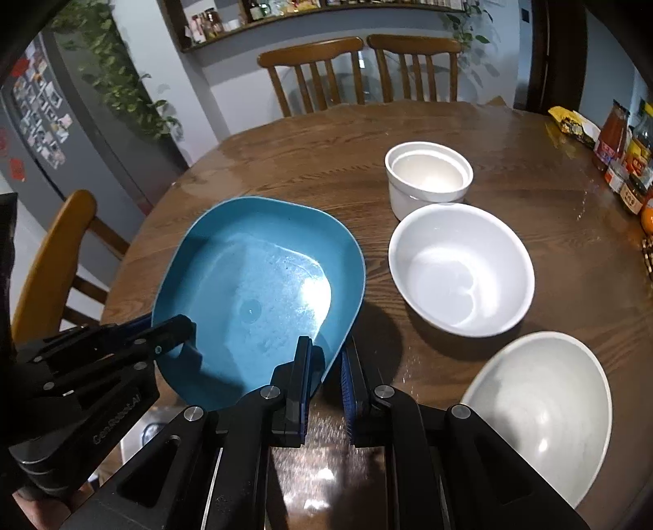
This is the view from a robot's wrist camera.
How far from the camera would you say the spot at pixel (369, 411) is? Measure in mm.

Around 72 mm.

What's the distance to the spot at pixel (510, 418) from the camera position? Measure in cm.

It's about 12.7 cm away.

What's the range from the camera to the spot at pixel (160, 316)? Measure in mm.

Its depth is about 140 mm.

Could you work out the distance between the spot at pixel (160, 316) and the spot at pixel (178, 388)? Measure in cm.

5.0 cm

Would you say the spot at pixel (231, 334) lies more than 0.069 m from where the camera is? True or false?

true

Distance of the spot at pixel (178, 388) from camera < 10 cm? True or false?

false

